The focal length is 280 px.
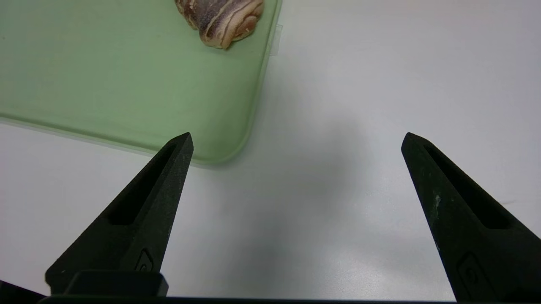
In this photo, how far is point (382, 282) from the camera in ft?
0.664

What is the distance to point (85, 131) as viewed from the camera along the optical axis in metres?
0.258

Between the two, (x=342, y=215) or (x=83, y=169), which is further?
(x=83, y=169)

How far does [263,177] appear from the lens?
0.228 meters

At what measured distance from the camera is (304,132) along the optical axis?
0.229m

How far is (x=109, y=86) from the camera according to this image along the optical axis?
0.262m

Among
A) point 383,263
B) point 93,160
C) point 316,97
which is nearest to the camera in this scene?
point 383,263

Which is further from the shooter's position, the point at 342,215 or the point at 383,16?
the point at 383,16

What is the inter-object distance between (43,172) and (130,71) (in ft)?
0.414

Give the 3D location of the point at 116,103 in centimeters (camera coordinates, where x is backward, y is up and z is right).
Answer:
(-25.8, 4.8, -14.8)

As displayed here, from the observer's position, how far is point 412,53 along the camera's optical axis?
228mm

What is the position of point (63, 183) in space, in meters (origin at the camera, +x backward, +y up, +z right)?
(-0.254, -0.027, -0.195)

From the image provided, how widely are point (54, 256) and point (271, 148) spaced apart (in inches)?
8.58

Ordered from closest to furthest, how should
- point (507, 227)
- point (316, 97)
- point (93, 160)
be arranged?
point (507, 227) < point (316, 97) < point (93, 160)

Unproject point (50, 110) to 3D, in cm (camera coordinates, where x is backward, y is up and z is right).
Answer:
(-26.7, 4.2, -21.8)

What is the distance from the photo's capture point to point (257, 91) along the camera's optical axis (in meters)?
0.240

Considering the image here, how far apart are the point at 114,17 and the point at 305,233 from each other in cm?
28.0

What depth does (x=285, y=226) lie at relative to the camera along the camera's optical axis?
0.219m

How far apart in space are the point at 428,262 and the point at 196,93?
0.765 feet

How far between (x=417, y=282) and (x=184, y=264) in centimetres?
18.0

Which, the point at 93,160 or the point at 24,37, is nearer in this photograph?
the point at 93,160

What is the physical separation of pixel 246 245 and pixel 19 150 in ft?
0.799

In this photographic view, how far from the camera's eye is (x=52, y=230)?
0.248 metres
